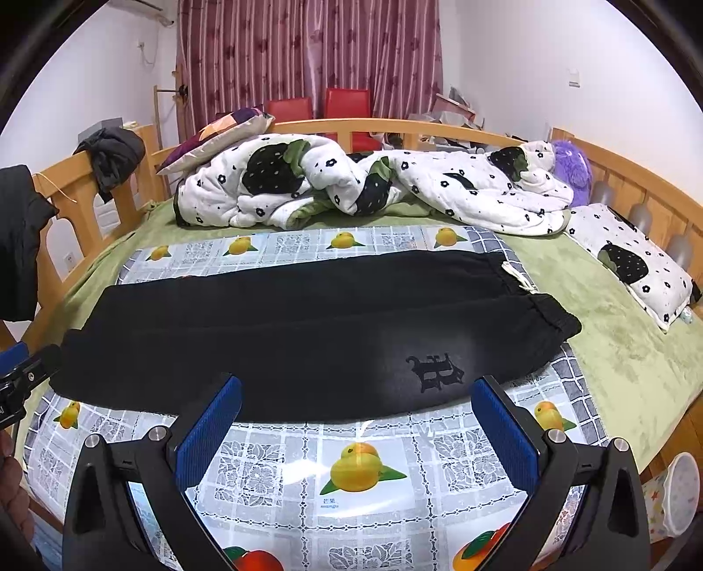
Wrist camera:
> How much more remote from the camera is the point at (208, 312) than the point at (163, 432)? In cm, please. Round it.
36
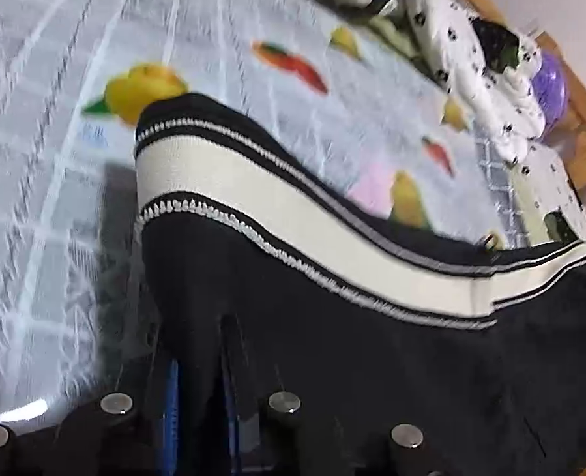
> How much more remote from the camera is the point at (376, 96) than the point at (131, 77)? In cm, please. Round it.
24
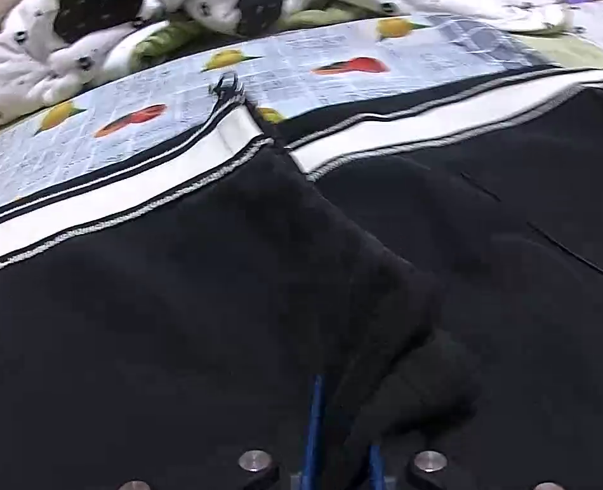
> How much more remote from the camera is the point at (205, 67) than the point at (152, 292)? In cm, please. Round it.
31
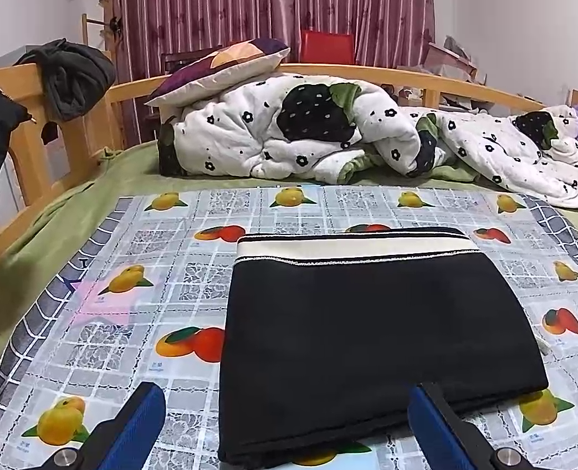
> How much more remote from the camera is the crumpled quilt at (347, 132) than the point at (21, 267)? In cm, please. Round it.
24
